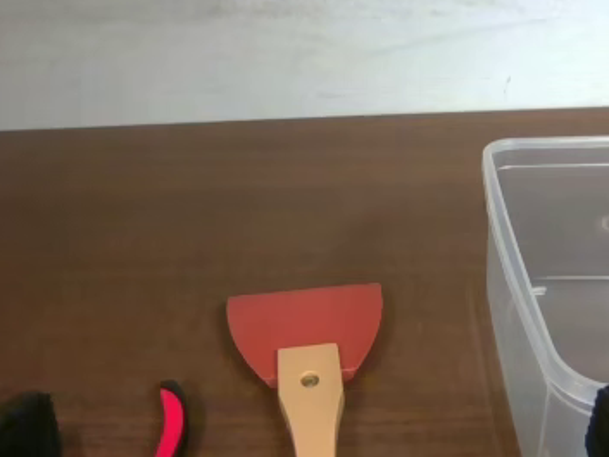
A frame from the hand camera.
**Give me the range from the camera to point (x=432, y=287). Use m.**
0.373 m.

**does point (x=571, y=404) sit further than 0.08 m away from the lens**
Yep.

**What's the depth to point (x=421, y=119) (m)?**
0.598 m.

